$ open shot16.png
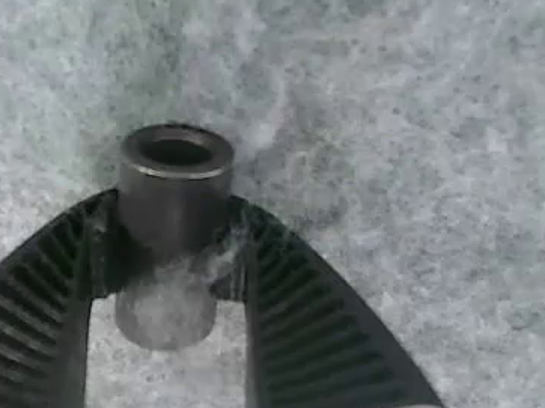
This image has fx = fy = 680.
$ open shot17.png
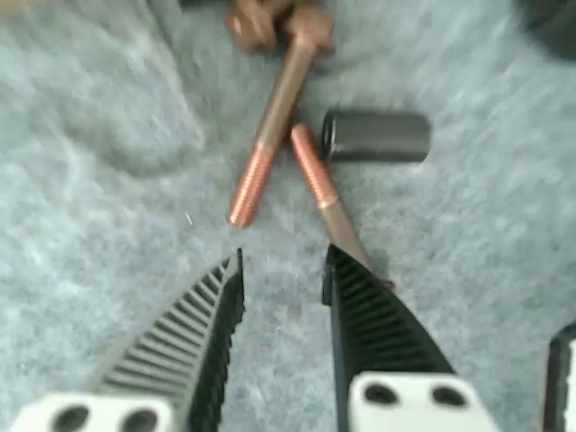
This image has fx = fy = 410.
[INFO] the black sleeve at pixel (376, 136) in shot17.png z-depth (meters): 0.132
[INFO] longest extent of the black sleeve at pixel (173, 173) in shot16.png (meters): 0.039
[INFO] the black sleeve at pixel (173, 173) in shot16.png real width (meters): 0.018
